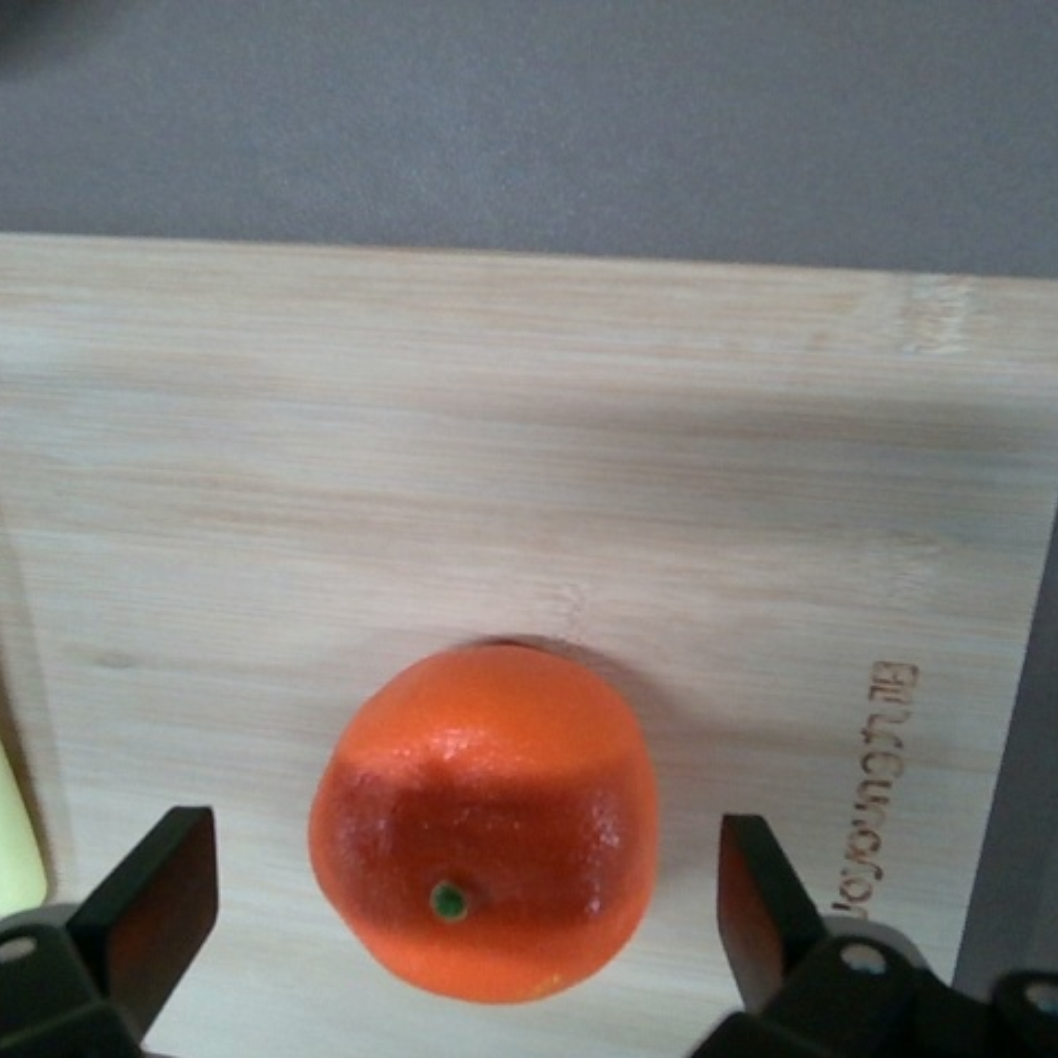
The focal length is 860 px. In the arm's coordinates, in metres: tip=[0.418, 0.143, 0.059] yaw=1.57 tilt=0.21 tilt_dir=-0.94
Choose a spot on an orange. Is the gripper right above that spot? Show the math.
Orange: pixel (483, 814)
Where the gripper would land: (468, 861)
Gap right in the picture ~ 0.003 m
Gap up in the picture ~ 0.010 m
Picture right, in the arm's axes = (cos(yaw), sin(yaw)) = (cos(1.57), sin(1.57)) = (0.001, 1.000)
Picture up, in the arm's axes = (-sin(yaw), cos(yaw)) = (-1.000, 0.001)
Move = gap right * picture right + gap up * picture up = 0.003 * (0.001, 1.000) + 0.010 * (-1.000, 0.001) = (-0.010, 0.003) m
Goal = tip + move = (0.418, 0.143) + (-0.010, 0.003) = (0.408, 0.146) m
Length of the move = sqrt((-0.010)**2 + 0.003**2) = 0.010 m
Lined up (within 0.02 m)? 0.010 < 0.02, so yes
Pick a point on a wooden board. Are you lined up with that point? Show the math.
Wooden board: pixel (278, 472)
Where the gripper would land: (468, 861)
Gap right in the picture ~ -0.057 m
Gap up in the picture ~ 0.068 m
Picture right, in the arm's axes = (cos(yaw), sin(yaw)) = (cos(1.57), sin(1.57)) = (0.001, 1.000)
Picture up, in the arm's axes = (-sin(yaw), cos(yaw)) = (-1.000, 0.001)
Move = gap right * picture right + gap up * picture up = -0.057 * (0.001, 1.000) + 0.068 * (-1.000, 0.001) = (-0.068, -0.057) m
Goal = tip + move = (0.418, 0.143) + (-0.068, -0.057) = (0.350, 0.086) m
Length of the move = sqrt((-0.068)**2 + (-0.057)**2) = 0.089 m
Lined up (within 0.02 m)? 0.089 >= 0.02, so no
